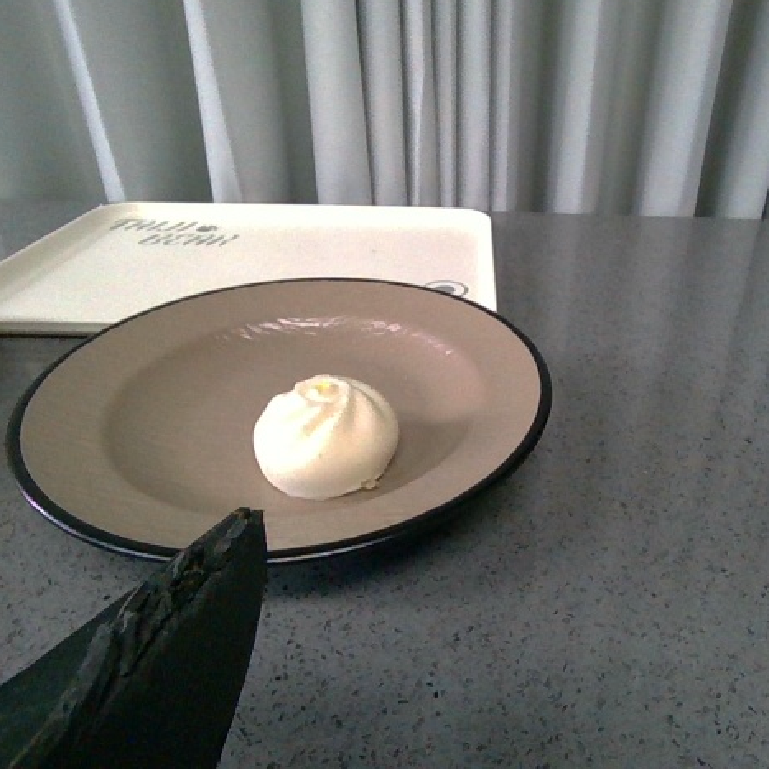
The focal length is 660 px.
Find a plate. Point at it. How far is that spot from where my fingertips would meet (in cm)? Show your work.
Where the fingertips would meet: at (516, 529), depth ≈ 10.0 cm
Plate: at (129, 438), depth ≈ 28.1 cm
Forward = object depth - fingertip depth = 28.1 - 10.0 = 18.1 cm
Right of the fingertips ≈ -15.3 cm
Down from the fingertips ≈ 0.2 cm
Total distance = √(forward² + right² + down²) = √(18.1² + (-15.3)² + 0.2²) = 23.7 cm
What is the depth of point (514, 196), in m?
0.705
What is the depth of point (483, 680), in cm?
21.8
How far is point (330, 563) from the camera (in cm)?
26.1
